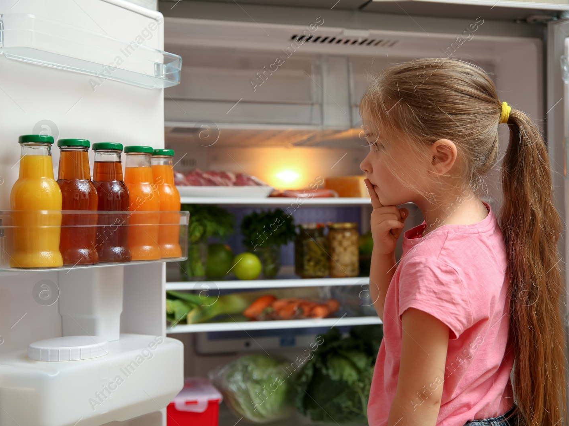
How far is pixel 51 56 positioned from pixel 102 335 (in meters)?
0.53

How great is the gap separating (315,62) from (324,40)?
0.30ft

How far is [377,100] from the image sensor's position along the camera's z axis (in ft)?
2.76

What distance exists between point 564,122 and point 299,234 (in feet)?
2.91

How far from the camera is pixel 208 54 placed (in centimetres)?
160

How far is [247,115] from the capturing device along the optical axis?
1611mm

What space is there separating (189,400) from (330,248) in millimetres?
659

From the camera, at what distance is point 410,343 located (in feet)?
2.36

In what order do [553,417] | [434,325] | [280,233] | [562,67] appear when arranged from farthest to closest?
[280,233] → [562,67] → [553,417] → [434,325]

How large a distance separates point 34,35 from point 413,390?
0.78 metres

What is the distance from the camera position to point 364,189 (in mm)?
1736

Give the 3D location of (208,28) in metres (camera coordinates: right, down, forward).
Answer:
(-0.22, -0.53, 1.47)

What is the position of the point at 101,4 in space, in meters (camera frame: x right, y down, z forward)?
(-0.35, -0.40, 0.98)

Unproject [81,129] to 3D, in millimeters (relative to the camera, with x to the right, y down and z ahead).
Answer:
(-384, -159, 963)

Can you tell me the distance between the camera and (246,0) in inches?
55.4

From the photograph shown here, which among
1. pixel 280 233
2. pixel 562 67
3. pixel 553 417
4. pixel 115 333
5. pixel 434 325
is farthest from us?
pixel 280 233

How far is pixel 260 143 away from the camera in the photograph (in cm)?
188

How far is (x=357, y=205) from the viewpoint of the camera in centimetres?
200

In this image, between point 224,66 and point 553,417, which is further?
point 224,66

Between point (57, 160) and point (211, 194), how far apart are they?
0.67 metres

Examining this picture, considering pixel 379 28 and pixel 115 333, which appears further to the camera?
pixel 379 28

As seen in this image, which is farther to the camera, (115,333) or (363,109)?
(115,333)

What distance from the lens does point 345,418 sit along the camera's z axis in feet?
5.40
